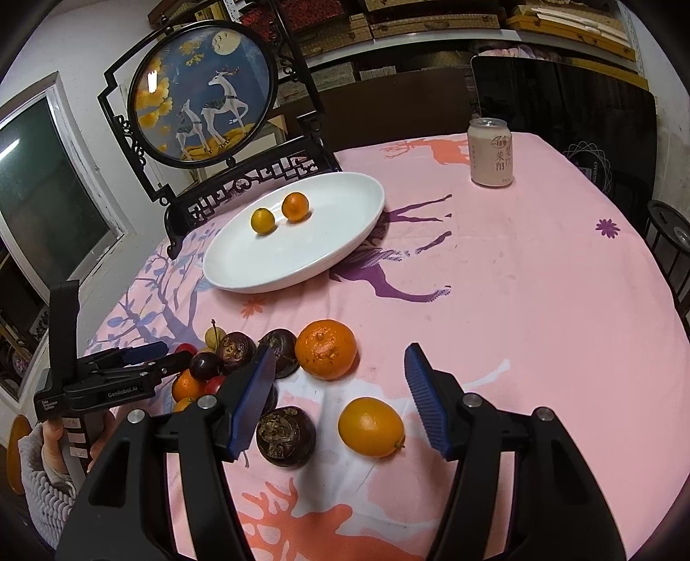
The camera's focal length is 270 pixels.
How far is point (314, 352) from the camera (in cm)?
17.9
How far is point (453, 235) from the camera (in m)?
0.261
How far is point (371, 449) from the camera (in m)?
0.129
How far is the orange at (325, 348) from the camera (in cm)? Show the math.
Actual size ≈ 4.3 cm
Edge pixels: (299, 335), (353, 362)
Apparent size = √((353 − 299)² + (362 − 335)²) = 60 px
Depth = focal length × actual size / apparent size = 270 × 4.3 / 60 = 19.4 cm
